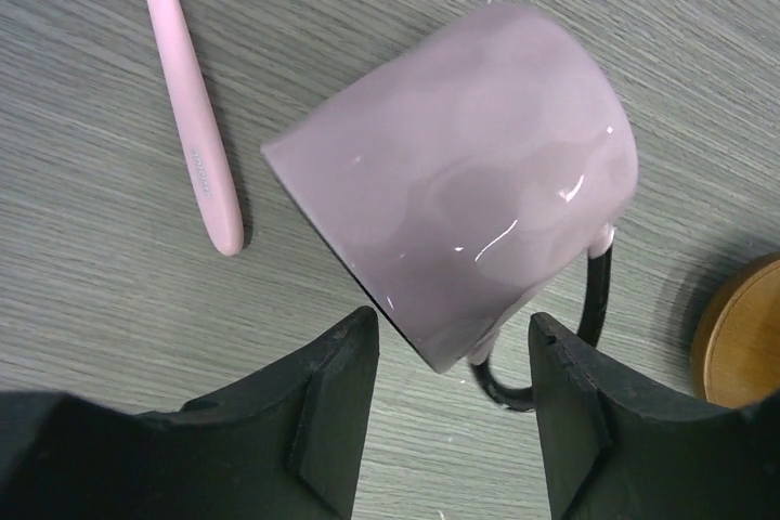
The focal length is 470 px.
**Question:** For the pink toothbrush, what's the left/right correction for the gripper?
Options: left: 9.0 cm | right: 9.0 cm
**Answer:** left: 9.0 cm

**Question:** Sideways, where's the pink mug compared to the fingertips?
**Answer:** right: 0.2 cm

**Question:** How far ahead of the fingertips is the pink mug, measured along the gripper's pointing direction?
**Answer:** 1.0 cm

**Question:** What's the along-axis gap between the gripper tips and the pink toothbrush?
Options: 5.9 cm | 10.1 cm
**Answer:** 5.9 cm

